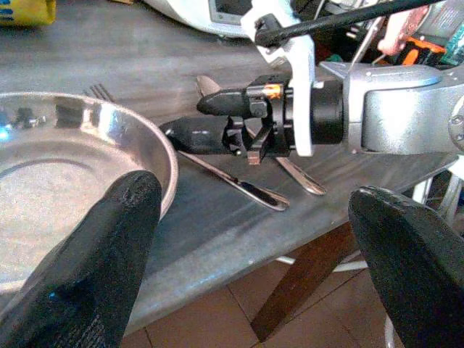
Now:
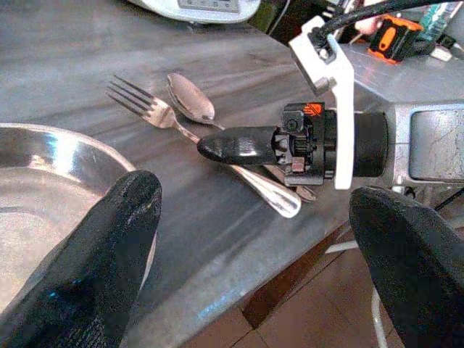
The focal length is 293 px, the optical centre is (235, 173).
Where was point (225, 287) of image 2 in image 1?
[235, 255]
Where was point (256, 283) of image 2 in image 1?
[263, 256]
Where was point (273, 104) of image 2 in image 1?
hidden
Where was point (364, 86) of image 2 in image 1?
hidden
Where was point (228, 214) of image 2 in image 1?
[242, 196]
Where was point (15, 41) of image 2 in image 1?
[67, 43]
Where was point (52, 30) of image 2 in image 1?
[98, 35]
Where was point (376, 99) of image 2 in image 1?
hidden
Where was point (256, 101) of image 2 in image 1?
hidden
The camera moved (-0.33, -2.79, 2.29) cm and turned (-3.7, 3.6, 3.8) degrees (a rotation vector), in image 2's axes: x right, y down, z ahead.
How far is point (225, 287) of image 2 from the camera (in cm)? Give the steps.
Same point in image 1: (235, 255)
Lens distortion: small
Without the rotation = (235, 255) rotated by (3.7, -3.6, -3.8) degrees = (221, 235)
Parallax in y = 235 − 287 = -52 px
Pixels from centre = 235 − 173 = 62 px
Depth = (focal length × move down − pixels from centre × move ahead) ÷ parallax = (293 × (-2.79) − 62 × 2.29) ÷ (-52) = (-817.47 − 141.98) ÷ (-52) = -959.45 ÷ (-52) = 18.5 cm
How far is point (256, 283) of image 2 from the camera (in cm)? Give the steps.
Same point in image 1: (263, 256)
Lens distortion: small
Without the rotation = (263, 256) rotated by (3.7, -3.6, -3.8) degrees = (249, 234)
Parallax in y = 234 − 283 = -49 px
Pixels from centre = 234 − 173 = 61 px
Depth = (focal length × move down − pixels from centre × move ahead) ÷ parallax = (293 × (-2.79) − 61 × 2.29) ÷ (-49) = (-817.47 − 139.69) ÷ (-49) = -957.16 ÷ (-49) = 19.5 cm
